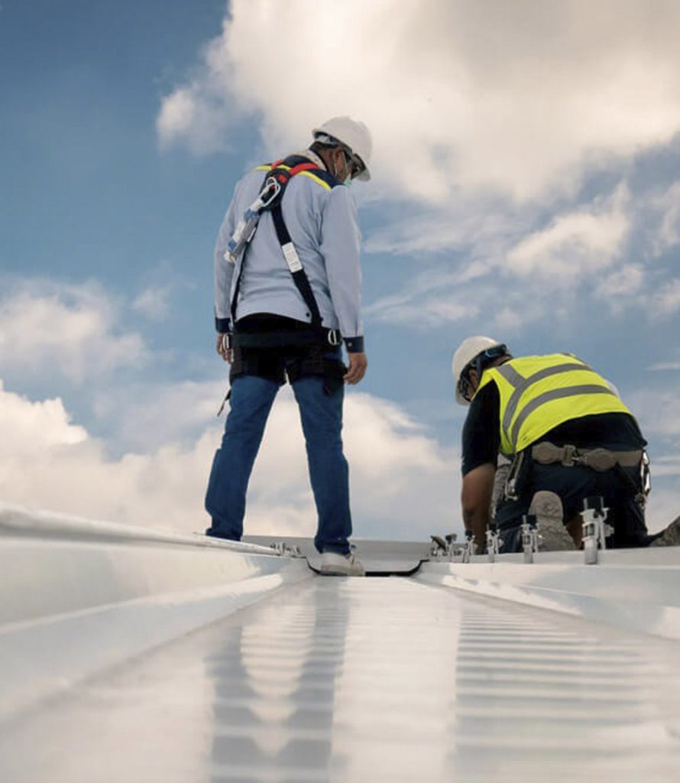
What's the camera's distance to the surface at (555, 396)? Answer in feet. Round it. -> 14
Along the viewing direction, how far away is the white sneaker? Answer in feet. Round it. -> 14
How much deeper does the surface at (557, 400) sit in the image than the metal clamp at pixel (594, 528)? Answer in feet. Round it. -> 3
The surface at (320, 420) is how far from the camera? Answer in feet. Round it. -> 14
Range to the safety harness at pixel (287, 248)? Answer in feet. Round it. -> 14
